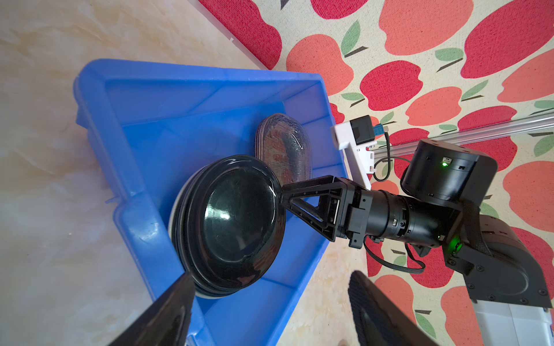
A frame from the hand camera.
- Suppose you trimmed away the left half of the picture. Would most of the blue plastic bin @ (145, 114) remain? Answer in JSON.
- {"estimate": "no"}
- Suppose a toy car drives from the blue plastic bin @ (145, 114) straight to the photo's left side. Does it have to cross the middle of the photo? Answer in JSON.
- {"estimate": "no"}
